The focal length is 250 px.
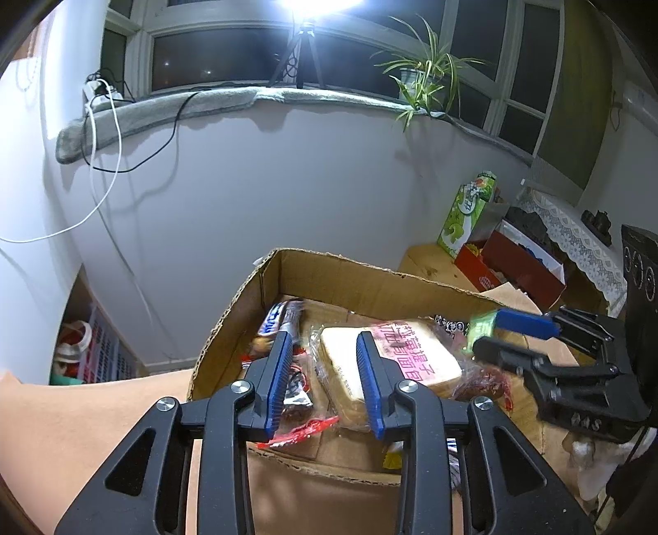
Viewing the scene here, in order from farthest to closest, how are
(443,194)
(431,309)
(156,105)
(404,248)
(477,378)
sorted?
(404,248), (443,194), (156,105), (431,309), (477,378)

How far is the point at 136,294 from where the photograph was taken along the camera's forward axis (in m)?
0.527

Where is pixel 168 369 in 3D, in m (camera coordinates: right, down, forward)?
(-0.586, 0.360, 0.770)

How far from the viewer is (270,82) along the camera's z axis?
1.356 ft

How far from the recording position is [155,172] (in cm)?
37.9

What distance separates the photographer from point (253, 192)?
1.629 ft

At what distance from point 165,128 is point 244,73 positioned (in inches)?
33.16

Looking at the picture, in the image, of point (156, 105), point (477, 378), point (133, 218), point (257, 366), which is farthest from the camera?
point (133, 218)

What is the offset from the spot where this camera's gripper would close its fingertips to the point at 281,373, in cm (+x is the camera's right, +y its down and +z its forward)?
(-1.6, 0.3, -4.0)

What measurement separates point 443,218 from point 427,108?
471 mm

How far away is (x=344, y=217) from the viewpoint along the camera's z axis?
63.2cm

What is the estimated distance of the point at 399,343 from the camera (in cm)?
18.0

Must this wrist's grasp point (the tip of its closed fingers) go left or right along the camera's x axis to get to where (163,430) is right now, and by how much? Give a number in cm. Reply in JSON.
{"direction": "left", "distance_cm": 4.7}

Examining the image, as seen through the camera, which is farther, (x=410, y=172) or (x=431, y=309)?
(x=410, y=172)

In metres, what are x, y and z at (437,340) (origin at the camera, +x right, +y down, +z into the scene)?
(0.093, 0.055, 0.189)

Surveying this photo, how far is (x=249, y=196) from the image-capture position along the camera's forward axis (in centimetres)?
49.9

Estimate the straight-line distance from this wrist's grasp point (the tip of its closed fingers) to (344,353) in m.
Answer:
0.050

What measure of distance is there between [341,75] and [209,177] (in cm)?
101.4

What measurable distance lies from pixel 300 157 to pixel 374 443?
0.500m

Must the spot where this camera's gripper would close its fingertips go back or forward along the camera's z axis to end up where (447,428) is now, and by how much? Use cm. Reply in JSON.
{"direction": "back", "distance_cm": 6.9}

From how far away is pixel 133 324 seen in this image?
0.580 meters

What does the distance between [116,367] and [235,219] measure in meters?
0.581

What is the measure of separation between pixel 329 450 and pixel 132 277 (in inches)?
23.62

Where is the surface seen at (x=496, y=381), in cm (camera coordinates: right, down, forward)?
(15.2, 9.5, 17.1)

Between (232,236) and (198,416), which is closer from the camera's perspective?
(198,416)

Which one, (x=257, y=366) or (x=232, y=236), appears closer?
(x=257, y=366)

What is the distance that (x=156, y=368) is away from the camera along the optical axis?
741mm
